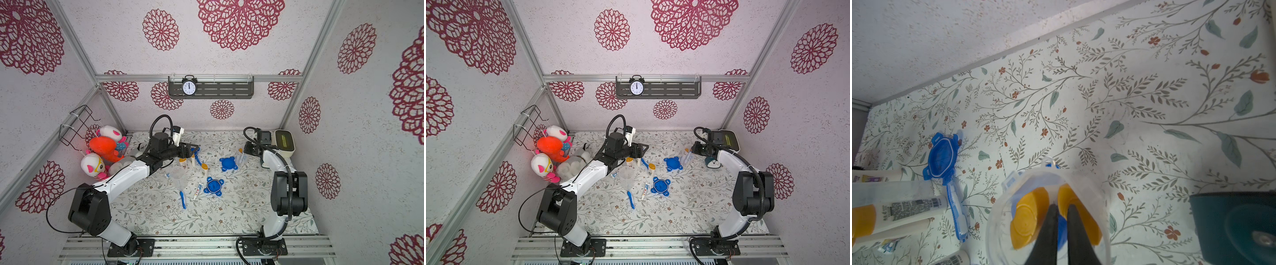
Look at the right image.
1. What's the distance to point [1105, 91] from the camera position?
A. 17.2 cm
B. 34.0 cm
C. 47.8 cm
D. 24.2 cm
D.
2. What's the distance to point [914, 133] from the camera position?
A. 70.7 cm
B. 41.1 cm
B.
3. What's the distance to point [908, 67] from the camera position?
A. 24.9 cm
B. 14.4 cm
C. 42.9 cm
C.
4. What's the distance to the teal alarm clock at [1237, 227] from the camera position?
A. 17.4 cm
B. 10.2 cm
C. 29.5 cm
B.
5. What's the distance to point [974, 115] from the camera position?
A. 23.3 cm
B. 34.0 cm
B.
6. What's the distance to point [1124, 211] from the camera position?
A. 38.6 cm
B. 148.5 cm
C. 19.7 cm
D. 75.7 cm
C.
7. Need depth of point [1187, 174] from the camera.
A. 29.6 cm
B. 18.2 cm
B.
